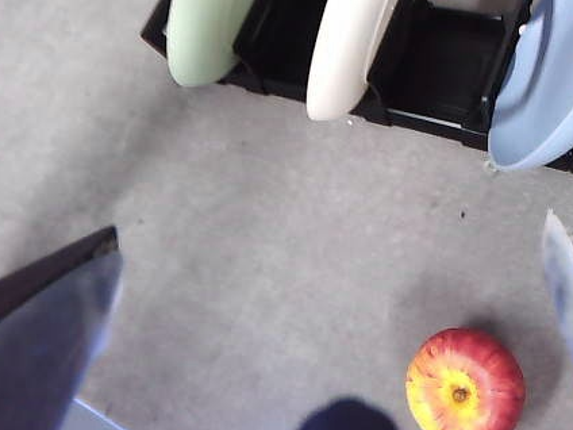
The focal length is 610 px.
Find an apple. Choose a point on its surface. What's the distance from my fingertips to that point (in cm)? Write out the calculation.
Where the fingertips would meet: pixel (338, 244), depth ≈ 13.4 cm
Apple: pixel (465, 379), depth ≈ 36.3 cm
Forward = object depth − fingertip depth = 36.3 − 13.4 = 22.9 cm
Right of the fingertips ≈ 7.5 cm
Down from the fingertips ≈ 12.4 cm
Total distance = √(forward² + right² + down²) = √(22.9² + 7.5² + 12.4²) = 27.1 cm
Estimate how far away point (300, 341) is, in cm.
46.9
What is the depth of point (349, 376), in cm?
44.7
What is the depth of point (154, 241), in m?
0.552
